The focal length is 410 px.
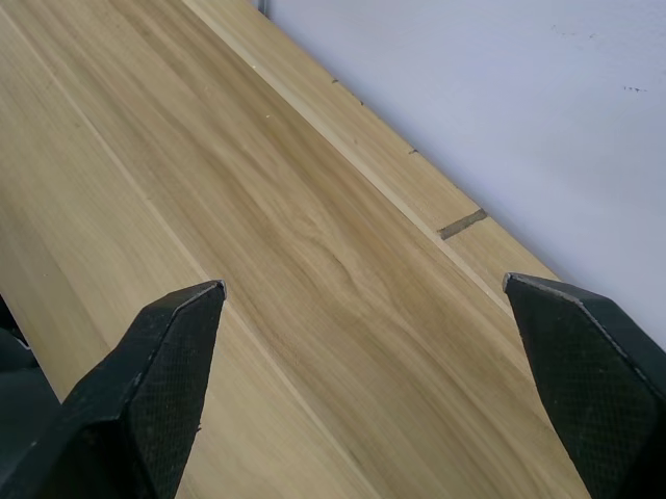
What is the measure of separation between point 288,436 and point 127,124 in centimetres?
26.1

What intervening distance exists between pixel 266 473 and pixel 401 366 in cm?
9.5

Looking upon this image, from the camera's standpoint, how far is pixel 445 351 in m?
0.26

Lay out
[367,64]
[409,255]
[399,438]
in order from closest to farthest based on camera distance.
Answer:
[399,438] < [409,255] < [367,64]

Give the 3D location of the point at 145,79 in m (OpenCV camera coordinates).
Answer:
(-0.162, -0.143, 0.346)

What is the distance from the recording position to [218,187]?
29.6cm

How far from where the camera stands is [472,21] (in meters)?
0.26

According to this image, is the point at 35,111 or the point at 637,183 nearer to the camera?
the point at 637,183

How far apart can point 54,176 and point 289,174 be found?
0.17 metres

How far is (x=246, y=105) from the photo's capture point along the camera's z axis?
34.4cm

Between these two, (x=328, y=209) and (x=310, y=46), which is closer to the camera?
(x=328, y=209)

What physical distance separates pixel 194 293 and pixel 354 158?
0.26 meters

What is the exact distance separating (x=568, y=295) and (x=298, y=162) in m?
0.26

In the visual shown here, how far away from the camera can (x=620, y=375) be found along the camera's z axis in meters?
0.06

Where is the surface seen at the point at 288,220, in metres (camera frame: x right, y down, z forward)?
(-0.032, -0.018, 0.289)

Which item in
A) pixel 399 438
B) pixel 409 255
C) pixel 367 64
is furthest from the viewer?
pixel 367 64

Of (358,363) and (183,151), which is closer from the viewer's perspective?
(358,363)

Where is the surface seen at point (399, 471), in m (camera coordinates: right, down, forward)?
(0.035, 0.121, 0.219)

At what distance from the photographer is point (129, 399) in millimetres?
57

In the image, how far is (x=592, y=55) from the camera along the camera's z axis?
22.3cm

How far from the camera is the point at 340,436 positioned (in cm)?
22.4

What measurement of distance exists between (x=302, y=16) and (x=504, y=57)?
0.708 ft

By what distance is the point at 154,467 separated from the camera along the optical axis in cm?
6.2
